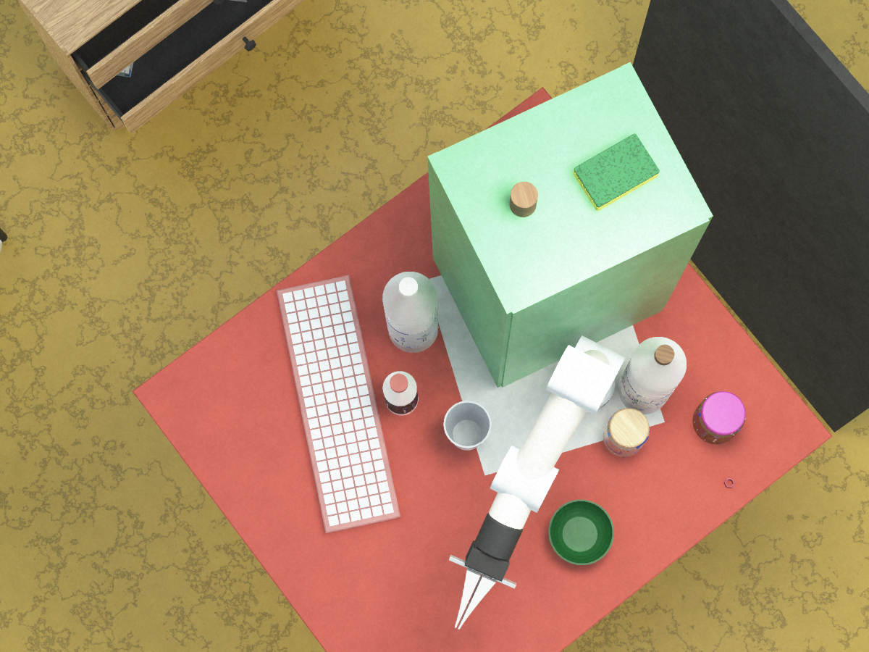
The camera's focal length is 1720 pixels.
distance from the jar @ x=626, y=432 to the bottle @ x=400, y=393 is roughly 1.2 ft
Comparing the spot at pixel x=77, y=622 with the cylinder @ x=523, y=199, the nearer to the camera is the cylinder @ x=523, y=199.
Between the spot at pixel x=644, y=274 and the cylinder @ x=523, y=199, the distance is 1.0 ft.
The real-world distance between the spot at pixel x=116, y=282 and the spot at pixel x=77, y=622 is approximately 2.6 ft.
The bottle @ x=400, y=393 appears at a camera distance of 9.3 ft.
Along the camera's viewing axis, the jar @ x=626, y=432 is 9.4 ft out.
